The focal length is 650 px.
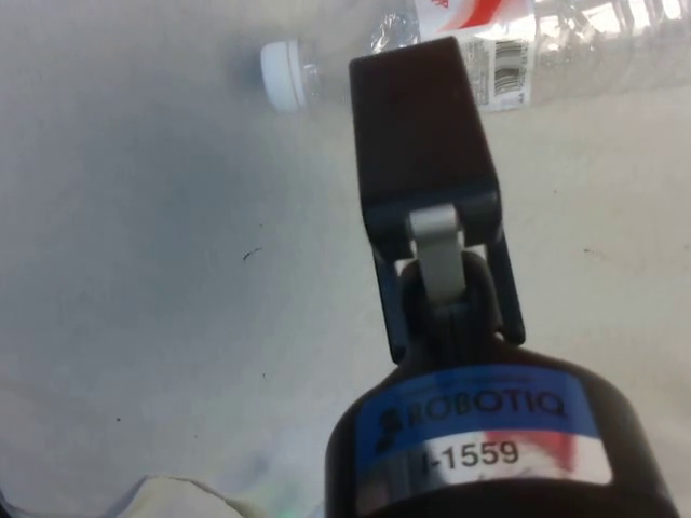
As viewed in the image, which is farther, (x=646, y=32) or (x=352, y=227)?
(x=352, y=227)

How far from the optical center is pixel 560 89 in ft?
0.983

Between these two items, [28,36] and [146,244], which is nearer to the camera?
[28,36]

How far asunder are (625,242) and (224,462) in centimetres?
38.2

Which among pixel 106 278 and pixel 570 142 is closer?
pixel 570 142

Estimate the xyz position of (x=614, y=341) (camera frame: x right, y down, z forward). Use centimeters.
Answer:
(20.6, 5.5, 51.0)

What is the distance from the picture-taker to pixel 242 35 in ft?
1.098

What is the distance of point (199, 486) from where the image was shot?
60.9 centimetres

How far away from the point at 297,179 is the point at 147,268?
0.121 meters

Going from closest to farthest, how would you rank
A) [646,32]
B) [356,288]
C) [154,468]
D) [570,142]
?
[646,32], [570,142], [356,288], [154,468]

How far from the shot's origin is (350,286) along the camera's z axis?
0.455 metres

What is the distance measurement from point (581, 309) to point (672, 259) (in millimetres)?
69

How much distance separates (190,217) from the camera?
0.408 m

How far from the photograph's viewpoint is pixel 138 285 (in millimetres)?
443

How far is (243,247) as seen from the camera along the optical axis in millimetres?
427

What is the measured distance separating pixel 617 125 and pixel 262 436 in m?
0.371

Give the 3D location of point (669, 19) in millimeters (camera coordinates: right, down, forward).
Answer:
(136, -106, 279)

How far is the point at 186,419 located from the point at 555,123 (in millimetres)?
367

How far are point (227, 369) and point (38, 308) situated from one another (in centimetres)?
14.0

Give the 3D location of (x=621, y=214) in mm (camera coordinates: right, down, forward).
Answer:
(177, -37, 427)

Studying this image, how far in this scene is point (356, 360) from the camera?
0.508 m

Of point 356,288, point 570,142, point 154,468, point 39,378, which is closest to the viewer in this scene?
point 570,142

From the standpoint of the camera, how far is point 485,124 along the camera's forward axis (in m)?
0.377
